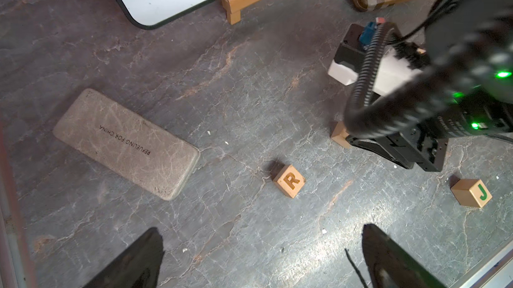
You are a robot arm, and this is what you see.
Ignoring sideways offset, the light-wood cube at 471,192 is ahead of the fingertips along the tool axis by 17 centimeters.
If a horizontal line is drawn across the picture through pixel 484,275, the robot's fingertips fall above it.
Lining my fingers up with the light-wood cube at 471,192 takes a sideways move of 32 centimeters to the right.
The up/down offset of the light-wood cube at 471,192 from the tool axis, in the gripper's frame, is 15 centimeters down.
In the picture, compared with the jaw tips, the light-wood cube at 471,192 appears higher.
